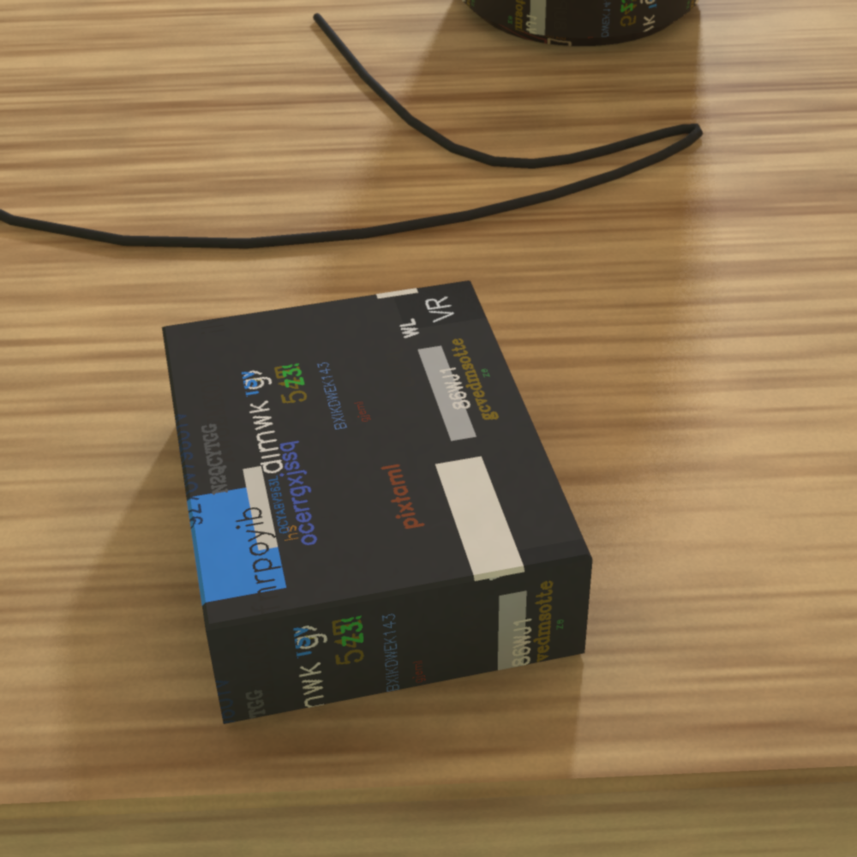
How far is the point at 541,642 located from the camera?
276 mm

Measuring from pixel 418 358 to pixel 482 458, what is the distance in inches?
1.40

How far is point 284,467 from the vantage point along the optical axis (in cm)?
28.3

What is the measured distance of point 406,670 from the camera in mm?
272

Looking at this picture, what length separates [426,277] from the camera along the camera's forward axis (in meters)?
0.382

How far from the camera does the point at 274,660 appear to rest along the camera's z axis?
0.858ft

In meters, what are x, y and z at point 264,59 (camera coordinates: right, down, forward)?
(-0.057, -0.127, 0.481)

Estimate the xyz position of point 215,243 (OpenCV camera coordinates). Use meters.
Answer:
(-0.060, -0.052, 0.393)

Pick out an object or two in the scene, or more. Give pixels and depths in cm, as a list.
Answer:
- box [368, 501]: 27.5 cm

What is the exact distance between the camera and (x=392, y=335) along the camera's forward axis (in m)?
0.315

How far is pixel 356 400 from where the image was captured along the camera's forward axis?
0.298m

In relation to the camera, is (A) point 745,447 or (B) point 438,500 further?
(A) point 745,447

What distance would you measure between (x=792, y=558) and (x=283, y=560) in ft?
0.369

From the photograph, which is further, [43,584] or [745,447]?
[745,447]

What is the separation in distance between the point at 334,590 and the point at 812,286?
18.2cm

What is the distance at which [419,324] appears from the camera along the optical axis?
12.53 inches

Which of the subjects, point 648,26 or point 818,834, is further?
point 648,26

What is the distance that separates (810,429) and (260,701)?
0.486 ft
